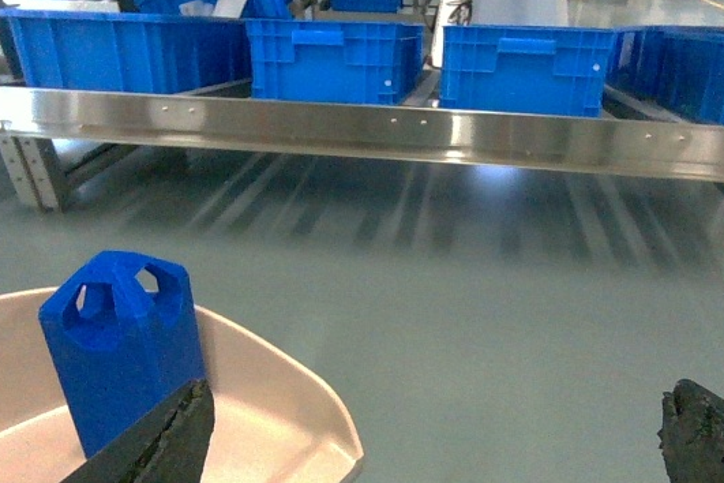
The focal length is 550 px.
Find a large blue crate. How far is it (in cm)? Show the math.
Location: (499, 68)
Edges: (443, 64), (604, 73)
Apparent size = √((604 − 443)² + (73 − 64)²) = 161 px
Physical size ≈ 31.2 cm
Distance from the camera = focal length × physical size ÷ apparent size = 550 × 31.2 ÷ 161 = 106.6 cm
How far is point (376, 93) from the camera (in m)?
1.141
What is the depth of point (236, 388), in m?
0.258
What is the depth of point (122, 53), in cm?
112.7
